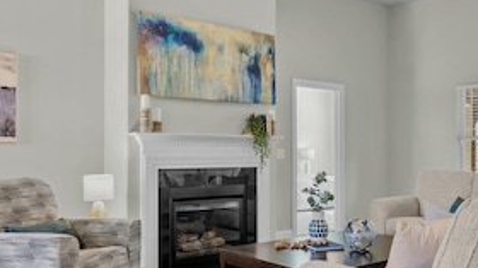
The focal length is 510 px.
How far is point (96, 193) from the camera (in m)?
4.293
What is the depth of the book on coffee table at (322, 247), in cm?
347.6
